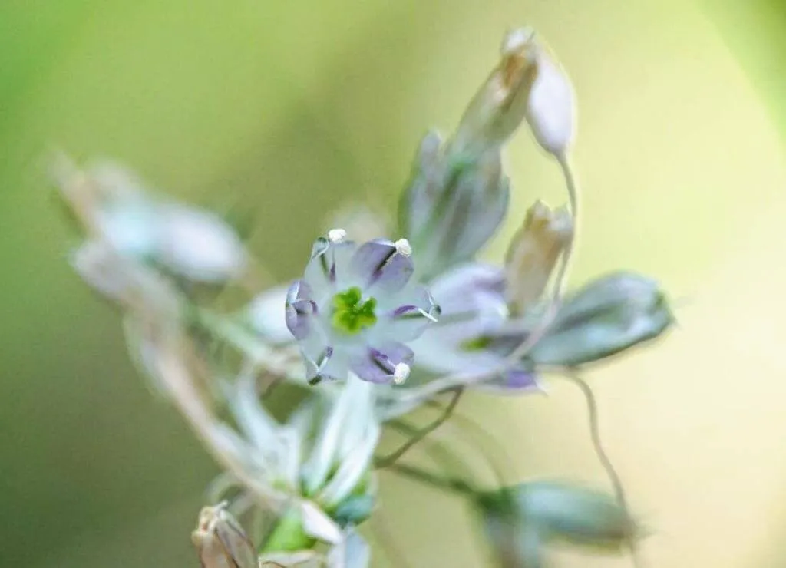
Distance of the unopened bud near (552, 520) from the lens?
It's roughly 5.6 cm from the lens.

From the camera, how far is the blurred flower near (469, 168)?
The depth is 5.8 cm.

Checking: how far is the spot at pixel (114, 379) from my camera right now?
The spot at pixel (114, 379) sits about 6.0 cm away.

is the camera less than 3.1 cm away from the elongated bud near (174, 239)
Nope.

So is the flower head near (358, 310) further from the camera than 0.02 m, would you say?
Yep.

